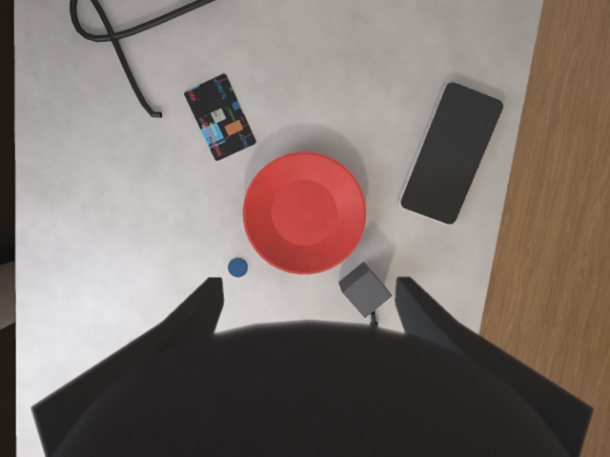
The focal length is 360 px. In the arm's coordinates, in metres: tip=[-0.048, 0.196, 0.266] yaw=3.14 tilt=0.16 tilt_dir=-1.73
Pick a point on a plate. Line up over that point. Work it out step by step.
Plate: pixel (304, 213)
Where the gripper would land: (302, 213)
Offset right in the image ≈ 0.002 m
Offset up in the image ≈ 0.000 m
Image right, in the arm's axes = (cos(yaw), sin(yaw)) = (cos(3.14), sin(3.14)) = (-1.000, 0.002)
Image up, in the arm's axes = (-sin(yaw), cos(yaw)) = (-0.002, -1.000)
Move = offset right × image right + offset up × image up = 0.002 × (-1.000, 0.002) + 0.000 × (-0.002, -1.000) = (-0.002, 0.000) m
Goal = tip + move = (-0.048, 0.196) + (-0.002, 0.000) = (-0.050, 0.196) m
Length of the move = √((-0.002)² + 0.000²) = 0.002 m
Lined up already (within 0.02 m)? 0.002 < 0.02, so yes
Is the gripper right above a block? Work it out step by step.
Block: pixel (364, 289)
Where the gripper would land: (302, 213)
Offset right in the image ≈ 0.069 m
Offset up in the image ≈ -0.084 m
Image right, in the arm's axes = (cos(yaw), sin(yaw)) = (cos(3.14), sin(3.14)) = (-1.000, 0.002)
Image up, in the arm's axes = (-sin(yaw), cos(yaw)) = (-0.002, -1.000)
Move = offset right × image right + offset up × image up = 0.069 × (-1.000, 0.002) + (-0.084) × (-0.002, -1.000) = (-0.069, 0.084) m
Goal = tip + move = (-0.048, 0.196) + (-0.069, 0.084) = (-0.117, 0.280) m
Length of the move = √((-0.069)² + 0.084²) = 0.109 m
Lined up (within 0.02 m)? 0.109 ≥ 0.02, so no
